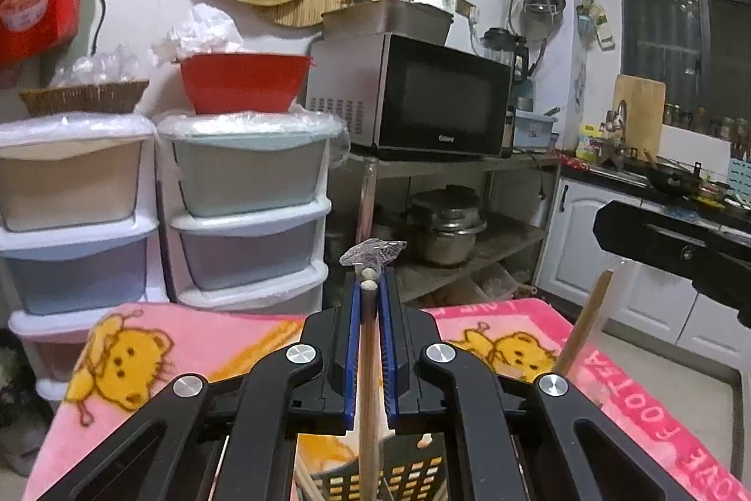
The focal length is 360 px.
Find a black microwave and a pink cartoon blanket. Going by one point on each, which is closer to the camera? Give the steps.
Black microwave: pixel (404, 93), depth ≈ 77.3 cm
Pink cartoon blanket: pixel (144, 345), depth ≈ 41.7 cm
Compare the depths: 41.7 < 77.3
Answer: pink cartoon blanket
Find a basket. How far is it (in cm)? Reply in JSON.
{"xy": [111, 96], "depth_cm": 48.6}
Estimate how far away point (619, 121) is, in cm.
144.2
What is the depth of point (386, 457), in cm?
19.3
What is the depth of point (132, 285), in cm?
56.3
